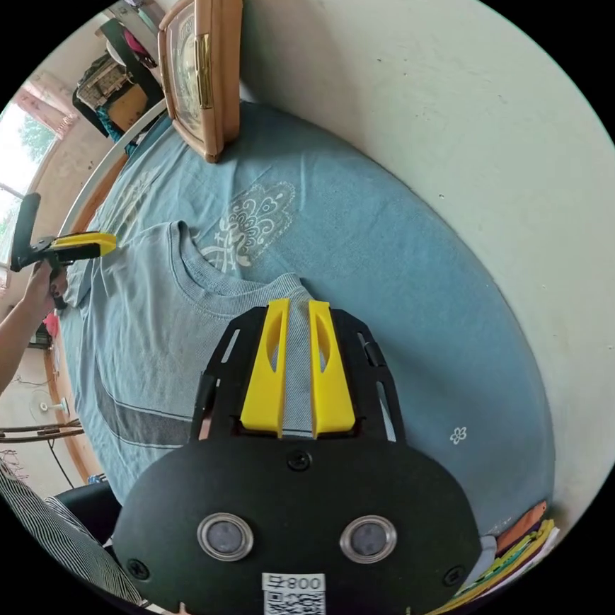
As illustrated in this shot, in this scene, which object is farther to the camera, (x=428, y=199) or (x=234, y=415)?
(x=428, y=199)

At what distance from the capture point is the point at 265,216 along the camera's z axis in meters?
0.269

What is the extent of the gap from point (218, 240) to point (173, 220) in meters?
0.143

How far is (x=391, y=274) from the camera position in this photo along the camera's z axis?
0.223m

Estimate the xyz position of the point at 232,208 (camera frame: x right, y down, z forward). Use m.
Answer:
(-0.120, -0.160, 0.280)

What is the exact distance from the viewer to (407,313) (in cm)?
21.4

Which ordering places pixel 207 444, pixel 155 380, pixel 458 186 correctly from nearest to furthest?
1. pixel 207 444
2. pixel 458 186
3. pixel 155 380

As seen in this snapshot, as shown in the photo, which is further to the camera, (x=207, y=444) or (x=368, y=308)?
(x=368, y=308)

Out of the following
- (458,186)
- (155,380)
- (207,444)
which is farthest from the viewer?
(155,380)

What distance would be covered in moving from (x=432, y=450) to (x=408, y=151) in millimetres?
389

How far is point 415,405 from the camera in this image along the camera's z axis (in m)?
0.199

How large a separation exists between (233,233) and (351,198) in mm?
178

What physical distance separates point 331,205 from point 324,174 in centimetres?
6.1

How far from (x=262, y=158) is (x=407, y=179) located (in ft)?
0.799

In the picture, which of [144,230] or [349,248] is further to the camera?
[144,230]

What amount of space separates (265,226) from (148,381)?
0.343m

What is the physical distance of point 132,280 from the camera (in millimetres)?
308

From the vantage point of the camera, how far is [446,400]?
191mm

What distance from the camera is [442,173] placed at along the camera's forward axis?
0.576ft

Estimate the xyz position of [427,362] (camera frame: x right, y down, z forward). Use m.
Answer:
(0.141, 0.064, 0.203)

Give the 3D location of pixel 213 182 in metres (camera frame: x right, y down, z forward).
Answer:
(-0.178, -0.239, 0.306)

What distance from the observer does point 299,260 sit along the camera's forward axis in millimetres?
250

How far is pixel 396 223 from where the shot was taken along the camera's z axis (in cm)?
22.8
